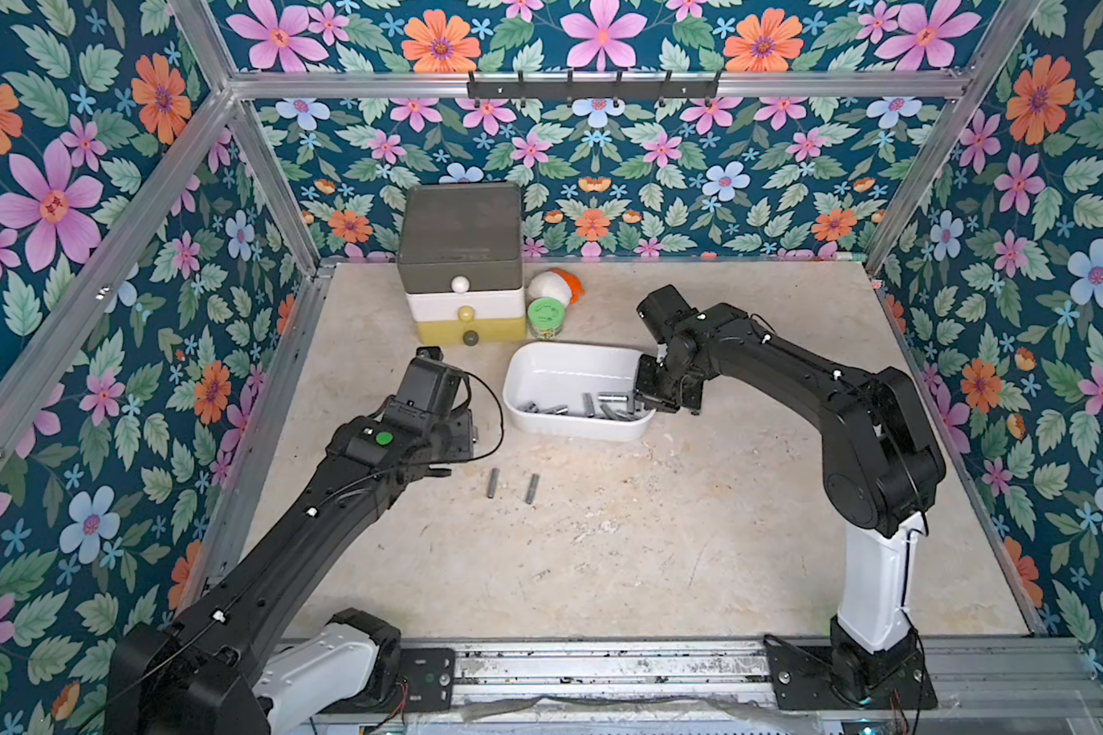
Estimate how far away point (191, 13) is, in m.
0.848
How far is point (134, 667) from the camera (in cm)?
39.2
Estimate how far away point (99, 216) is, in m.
0.723
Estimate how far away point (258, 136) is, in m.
1.022
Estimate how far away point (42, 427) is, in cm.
64.6
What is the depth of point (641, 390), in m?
0.854
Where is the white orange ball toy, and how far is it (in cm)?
(557, 284), 110.9 cm
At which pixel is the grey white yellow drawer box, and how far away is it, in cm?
(461, 258), 94.2 cm
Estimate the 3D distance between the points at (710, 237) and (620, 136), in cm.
31.3
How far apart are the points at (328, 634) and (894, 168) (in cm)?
116.3
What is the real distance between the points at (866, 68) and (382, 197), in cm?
87.9
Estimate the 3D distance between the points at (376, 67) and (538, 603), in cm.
84.8
